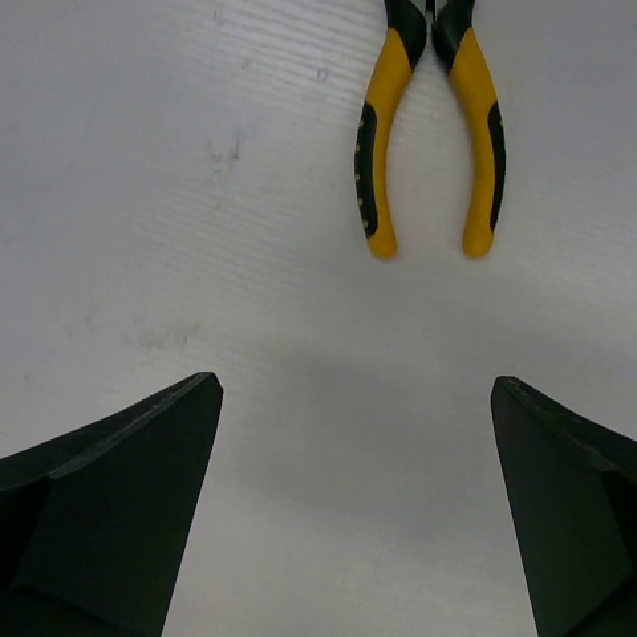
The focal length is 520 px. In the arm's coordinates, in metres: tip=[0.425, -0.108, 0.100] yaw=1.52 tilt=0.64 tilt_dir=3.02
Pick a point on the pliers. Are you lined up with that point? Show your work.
Pliers: pixel (453, 36)
Where the gripper would land, going straight down: (351, 321)
Gap right in the image: about 0.037 m
Gap up in the image: about 0.109 m
Image right, in the arm's axes = (cos(yaw), sin(yaw)) = (cos(1.52), sin(1.52)) = (0.051, 0.999)
Image up, in the arm's axes = (-sin(yaw), cos(yaw)) = (-0.999, 0.051)
Move = gap right * image right + gap up * image up = 0.037 * (0.051, 0.999) + 0.109 * (-0.999, 0.051) = (-0.107, 0.043) m
Target = tip + move = (0.425, -0.108) + (-0.107, 0.043) = (0.318, -0.065) m
Distance to move = sqrt((-0.107)^2 + 0.043^2) = 0.115 m
Lined up (within 0.02 m)? 0.115 >= 0.02, so no
